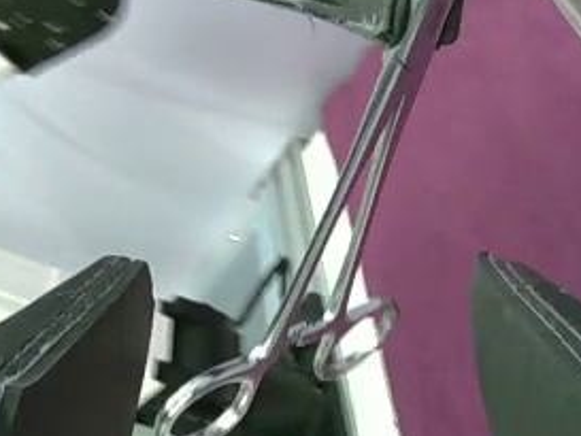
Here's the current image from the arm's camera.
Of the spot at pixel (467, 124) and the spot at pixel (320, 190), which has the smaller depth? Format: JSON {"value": "spot at pixel (467, 124)"}
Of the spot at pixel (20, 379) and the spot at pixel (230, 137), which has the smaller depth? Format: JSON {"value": "spot at pixel (20, 379)"}
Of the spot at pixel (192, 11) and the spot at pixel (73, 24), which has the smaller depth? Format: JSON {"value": "spot at pixel (73, 24)"}
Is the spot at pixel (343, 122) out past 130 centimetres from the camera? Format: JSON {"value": false}
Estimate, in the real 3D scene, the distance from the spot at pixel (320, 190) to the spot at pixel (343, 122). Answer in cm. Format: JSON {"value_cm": 6.3}
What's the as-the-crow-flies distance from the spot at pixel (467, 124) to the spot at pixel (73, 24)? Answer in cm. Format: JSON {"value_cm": 33.1}
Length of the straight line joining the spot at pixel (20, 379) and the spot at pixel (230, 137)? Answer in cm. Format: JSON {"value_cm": 74.9}
